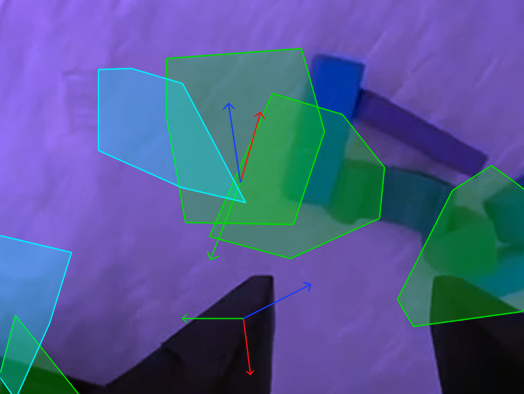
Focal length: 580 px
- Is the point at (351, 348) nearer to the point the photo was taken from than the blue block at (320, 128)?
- Nope.
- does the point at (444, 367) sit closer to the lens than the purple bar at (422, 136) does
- Yep.
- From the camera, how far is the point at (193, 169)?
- 30.1 centimeters.
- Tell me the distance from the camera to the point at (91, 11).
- 27.3 centimeters.
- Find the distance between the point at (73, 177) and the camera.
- 29.1 centimeters.
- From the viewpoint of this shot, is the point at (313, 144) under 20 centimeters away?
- Nope.
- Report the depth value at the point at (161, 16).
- 27.9 centimeters.
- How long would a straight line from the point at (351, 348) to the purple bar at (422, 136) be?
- 13.6 centimeters.
